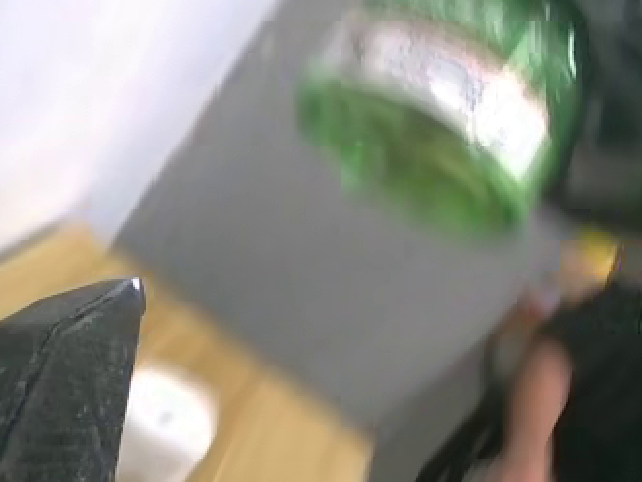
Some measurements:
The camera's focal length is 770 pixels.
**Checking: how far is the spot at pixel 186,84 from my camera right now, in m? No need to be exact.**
0.63 meters

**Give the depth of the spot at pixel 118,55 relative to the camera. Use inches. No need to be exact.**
18 inches

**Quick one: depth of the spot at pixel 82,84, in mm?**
428 millimeters

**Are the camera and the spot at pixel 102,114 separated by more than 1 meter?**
no

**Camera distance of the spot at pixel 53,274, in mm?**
524 millimeters

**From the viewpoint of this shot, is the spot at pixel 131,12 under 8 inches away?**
no

